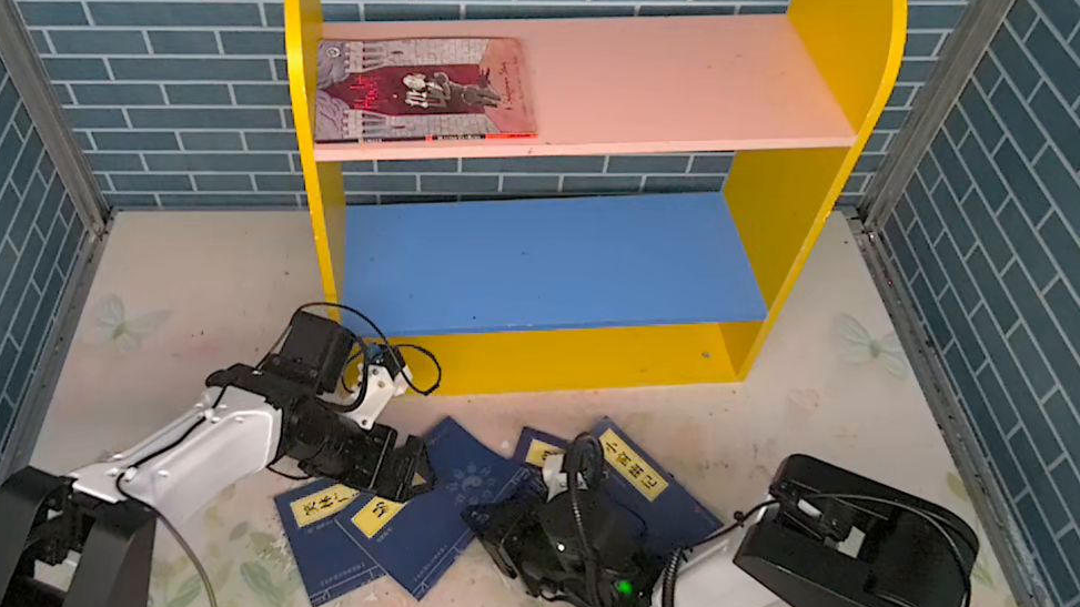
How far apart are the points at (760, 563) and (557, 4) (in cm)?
73.4
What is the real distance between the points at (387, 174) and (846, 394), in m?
0.71
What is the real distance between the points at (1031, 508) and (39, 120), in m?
1.35
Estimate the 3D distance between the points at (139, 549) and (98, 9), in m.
0.80
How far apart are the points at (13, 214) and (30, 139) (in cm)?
11.7
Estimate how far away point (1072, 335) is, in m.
0.88
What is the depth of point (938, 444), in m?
1.00
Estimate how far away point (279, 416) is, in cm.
64.6
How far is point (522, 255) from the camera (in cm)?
100.4
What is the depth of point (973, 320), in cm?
105.8
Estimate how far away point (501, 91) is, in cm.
76.3
